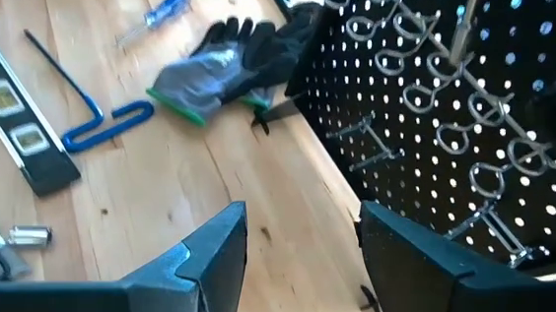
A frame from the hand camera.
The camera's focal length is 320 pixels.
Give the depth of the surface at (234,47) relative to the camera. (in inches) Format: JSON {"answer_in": 18.0}
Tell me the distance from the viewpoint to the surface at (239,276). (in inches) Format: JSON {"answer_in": 3.5}
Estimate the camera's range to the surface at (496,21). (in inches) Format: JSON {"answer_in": 8.6}
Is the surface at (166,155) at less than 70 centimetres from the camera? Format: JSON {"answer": true}
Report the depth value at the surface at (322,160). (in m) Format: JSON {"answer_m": 0.432}
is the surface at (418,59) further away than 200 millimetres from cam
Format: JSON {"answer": true}
